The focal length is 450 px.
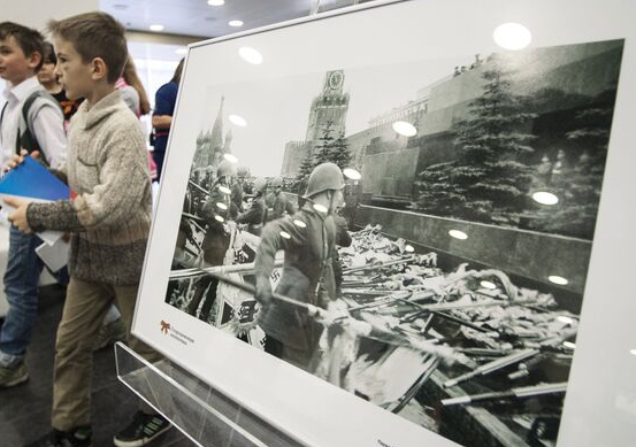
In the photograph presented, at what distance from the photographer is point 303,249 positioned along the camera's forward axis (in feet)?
2.28

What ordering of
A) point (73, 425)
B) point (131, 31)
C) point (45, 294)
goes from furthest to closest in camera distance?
point (131, 31), point (45, 294), point (73, 425)

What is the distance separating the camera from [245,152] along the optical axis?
0.82m

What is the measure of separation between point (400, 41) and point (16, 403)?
2.35 m

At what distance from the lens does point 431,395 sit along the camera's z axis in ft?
1.69

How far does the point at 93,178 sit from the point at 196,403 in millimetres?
847

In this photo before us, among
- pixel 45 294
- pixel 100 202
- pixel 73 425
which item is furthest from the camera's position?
pixel 45 294

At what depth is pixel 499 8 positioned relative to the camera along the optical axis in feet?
1.70

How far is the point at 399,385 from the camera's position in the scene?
1.79ft

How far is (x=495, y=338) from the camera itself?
1.57 ft

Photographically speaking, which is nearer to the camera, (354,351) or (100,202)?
(354,351)

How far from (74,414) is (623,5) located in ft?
6.44

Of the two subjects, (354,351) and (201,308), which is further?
(201,308)

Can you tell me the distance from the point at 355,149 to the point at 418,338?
276mm

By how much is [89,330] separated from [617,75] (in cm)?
169

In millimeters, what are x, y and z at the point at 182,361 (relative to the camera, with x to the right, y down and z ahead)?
(-254, 263, 859)

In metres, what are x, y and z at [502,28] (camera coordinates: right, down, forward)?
(0.21, -0.23, 0.51)

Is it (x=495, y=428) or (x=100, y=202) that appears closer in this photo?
(x=495, y=428)

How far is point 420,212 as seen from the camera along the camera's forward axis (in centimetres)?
56

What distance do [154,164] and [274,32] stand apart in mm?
2460

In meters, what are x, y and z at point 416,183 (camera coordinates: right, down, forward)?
(0.13, -0.05, 0.57)

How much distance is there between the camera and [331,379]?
24.4 inches

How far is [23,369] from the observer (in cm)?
227
